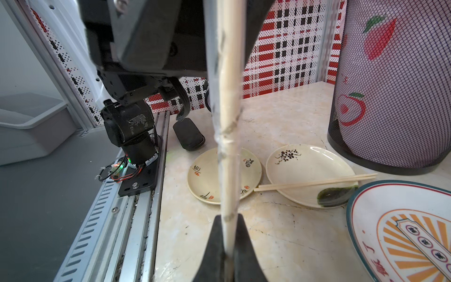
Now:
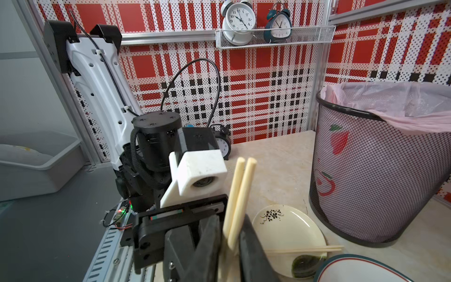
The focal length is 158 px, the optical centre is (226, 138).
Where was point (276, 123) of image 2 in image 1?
[282, 75]
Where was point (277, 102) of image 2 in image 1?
[284, 50]
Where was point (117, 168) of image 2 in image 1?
[102, 106]
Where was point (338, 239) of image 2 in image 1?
[368, 171]
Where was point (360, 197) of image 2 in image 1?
[402, 110]
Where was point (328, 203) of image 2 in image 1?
[355, 133]
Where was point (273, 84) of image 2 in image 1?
[278, 26]
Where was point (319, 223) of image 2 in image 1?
[343, 158]
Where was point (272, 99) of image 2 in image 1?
[277, 45]
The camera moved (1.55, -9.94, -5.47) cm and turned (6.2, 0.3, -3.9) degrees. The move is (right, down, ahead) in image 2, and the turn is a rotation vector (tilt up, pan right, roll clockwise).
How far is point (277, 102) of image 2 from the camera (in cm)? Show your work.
Match in image 1: (284, 50)
Lens distortion: small, but non-square pixels can throw off triangulation
Depth by eye ~ 77.8 cm
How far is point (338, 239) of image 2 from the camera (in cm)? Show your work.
Match in image 1: (368, 171)
Lens distortion: small, but non-square pixels can throw off triangulation
Depth by eye ~ 34.7 cm
